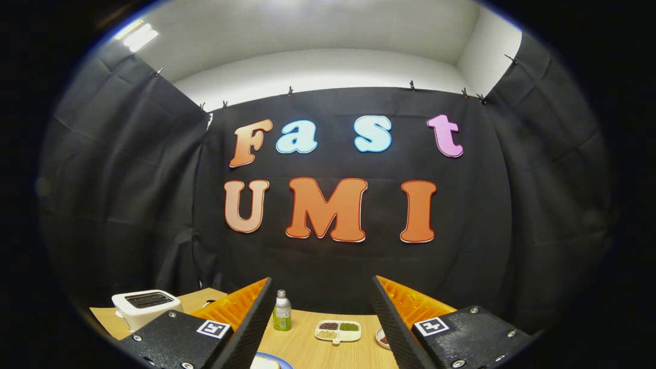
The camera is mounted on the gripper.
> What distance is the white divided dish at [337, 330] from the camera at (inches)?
That's 19.6in.
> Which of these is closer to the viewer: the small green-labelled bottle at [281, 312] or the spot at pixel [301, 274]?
It's the small green-labelled bottle at [281, 312].
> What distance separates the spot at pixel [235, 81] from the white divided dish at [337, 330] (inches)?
Straight line: 97.9in.
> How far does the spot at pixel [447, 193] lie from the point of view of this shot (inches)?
31.8in or so.
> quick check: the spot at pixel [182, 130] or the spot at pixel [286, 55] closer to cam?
Pretty sure it's the spot at pixel [182, 130].
